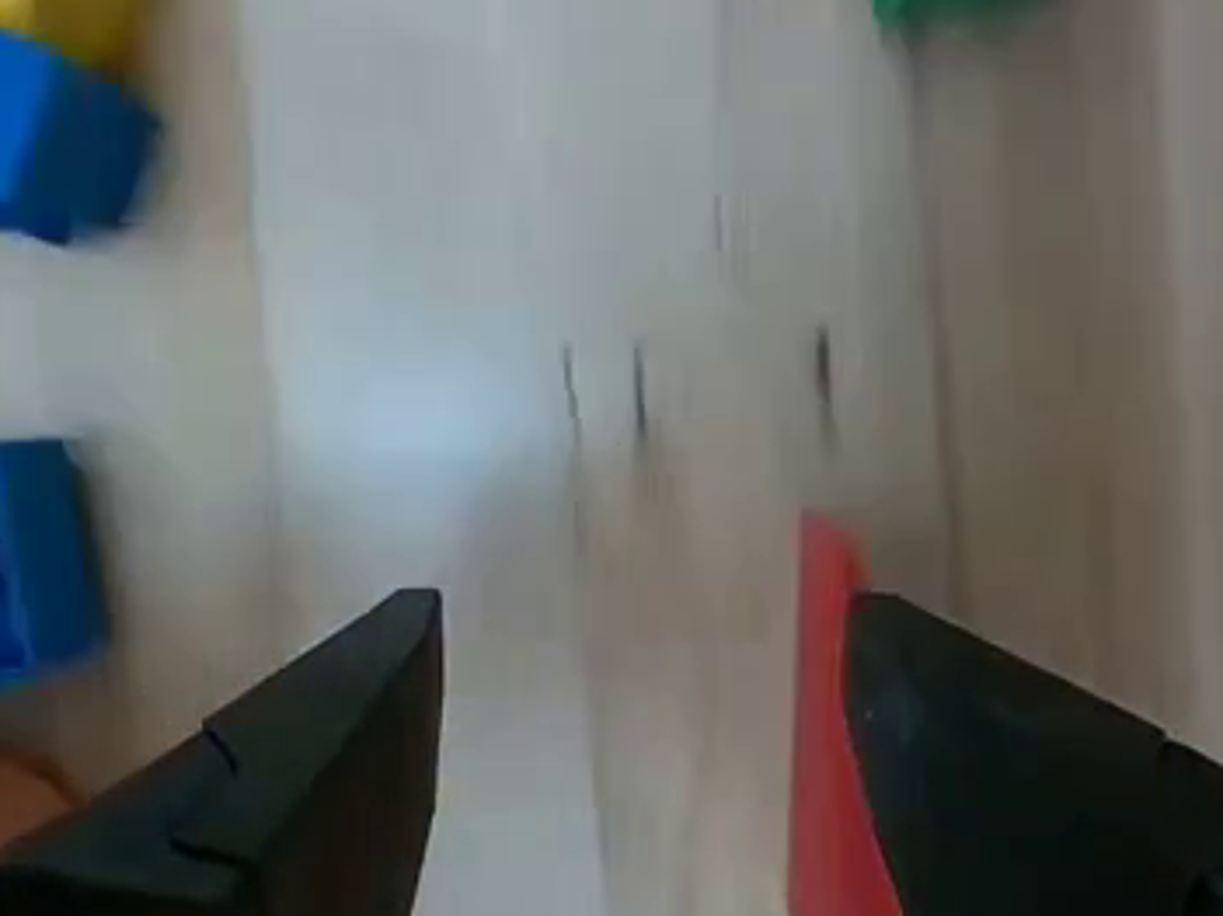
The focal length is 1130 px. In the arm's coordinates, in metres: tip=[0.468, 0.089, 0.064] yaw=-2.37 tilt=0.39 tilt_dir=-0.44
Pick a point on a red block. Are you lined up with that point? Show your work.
Red block: at (834, 820)
Spot straight below the gripper: (671, 582)
Offset right in the image ≈ 0.022 m
Offset up in the image ≈ -0.029 m
Image right, in the arm's axes = (cos(yaw), sin(yaw)) = (cos(-2.37), sin(-2.37)) = (-0.717, -0.697)
Image up, in the arm's axes = (-sin(yaw), cos(yaw)) = (0.697, -0.717)
Move = offset right × image right + offset up × image up = 0.022 × (-0.717, -0.697) + (-0.029) × (0.697, -0.717) = (-0.036, 0.005) m
New position = tip + move = (0.468, 0.089) + (-0.036, 0.005) = (0.432, 0.094) m
Length of the move = √((-0.036)² + 0.005²) = 0.036 m
Lined up (within 0.02 m)? 0.036 ≥ 0.02, so no
